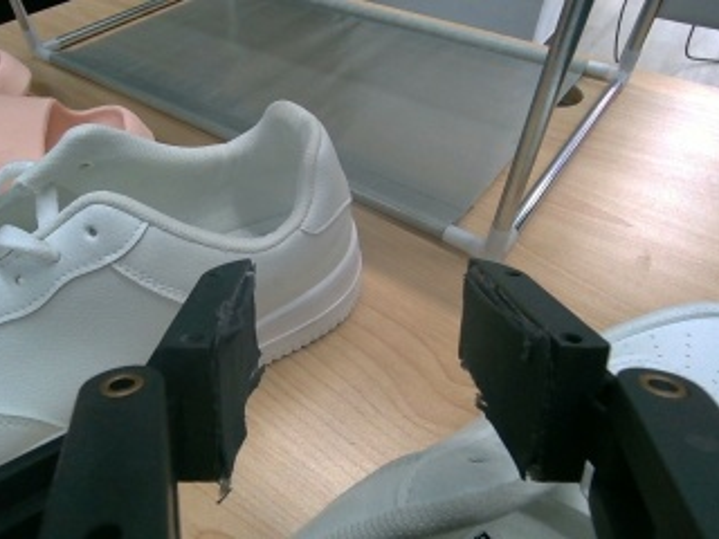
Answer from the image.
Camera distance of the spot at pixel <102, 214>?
159 millimetres.
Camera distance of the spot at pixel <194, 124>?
372 millimetres.
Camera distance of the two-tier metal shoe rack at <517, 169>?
238 millimetres.
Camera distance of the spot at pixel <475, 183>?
331 millimetres.
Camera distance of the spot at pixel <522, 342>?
81 millimetres.
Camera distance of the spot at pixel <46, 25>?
506 millimetres.
